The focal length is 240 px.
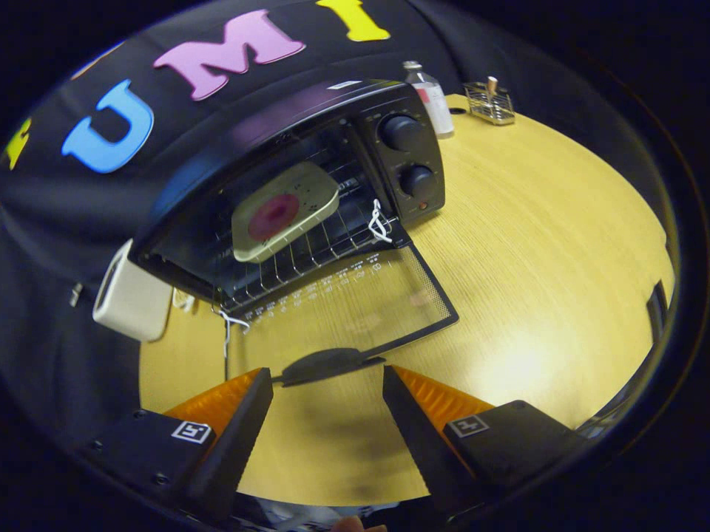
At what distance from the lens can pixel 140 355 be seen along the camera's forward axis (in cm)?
39.4

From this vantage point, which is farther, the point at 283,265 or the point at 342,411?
the point at 283,265

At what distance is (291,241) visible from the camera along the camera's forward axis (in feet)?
0.852

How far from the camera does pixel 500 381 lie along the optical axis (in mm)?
182

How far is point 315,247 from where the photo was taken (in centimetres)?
27.3

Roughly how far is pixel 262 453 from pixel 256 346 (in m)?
0.179

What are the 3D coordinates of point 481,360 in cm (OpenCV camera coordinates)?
(13.1, 10.4, 20.2)

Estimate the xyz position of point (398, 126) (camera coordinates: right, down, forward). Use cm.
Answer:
(3.8, -12.5, 15.9)

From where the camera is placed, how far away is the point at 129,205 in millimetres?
494

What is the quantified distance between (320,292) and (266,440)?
0.241 meters

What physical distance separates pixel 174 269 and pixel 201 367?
0.655ft

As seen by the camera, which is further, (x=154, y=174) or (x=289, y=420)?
(x=154, y=174)

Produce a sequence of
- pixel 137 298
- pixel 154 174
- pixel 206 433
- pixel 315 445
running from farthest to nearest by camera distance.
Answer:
1. pixel 154 174
2. pixel 137 298
3. pixel 315 445
4. pixel 206 433

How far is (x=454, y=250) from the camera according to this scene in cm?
27.5

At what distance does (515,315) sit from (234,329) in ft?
1.220

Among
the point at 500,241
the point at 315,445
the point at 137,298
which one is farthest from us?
the point at 137,298

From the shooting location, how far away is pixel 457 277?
25.7cm

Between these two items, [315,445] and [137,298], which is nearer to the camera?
[315,445]

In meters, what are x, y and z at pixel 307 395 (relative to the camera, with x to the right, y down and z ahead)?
(-0.049, 0.167, 0.232)

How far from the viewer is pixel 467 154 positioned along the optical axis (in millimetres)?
343

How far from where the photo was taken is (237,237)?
0.286m

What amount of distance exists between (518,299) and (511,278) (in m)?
0.029

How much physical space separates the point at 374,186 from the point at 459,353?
208 millimetres
